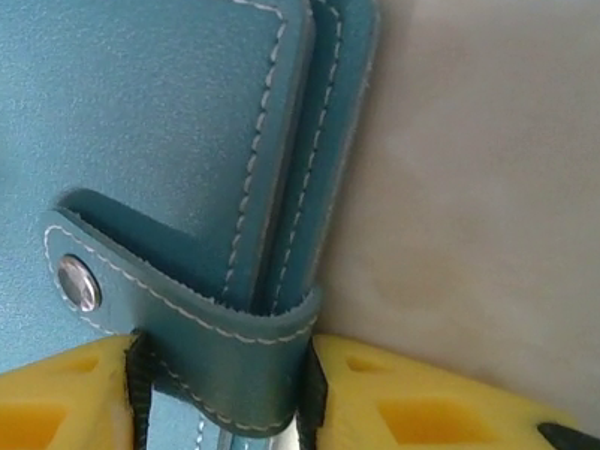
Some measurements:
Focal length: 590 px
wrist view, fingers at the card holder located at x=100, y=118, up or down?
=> Up.
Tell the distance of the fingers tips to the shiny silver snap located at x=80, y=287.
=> Roughly 0.026 metres.
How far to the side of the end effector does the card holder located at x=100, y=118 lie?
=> Left by 0.018 metres.
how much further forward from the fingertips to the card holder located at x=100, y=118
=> Roughly 0.010 metres.
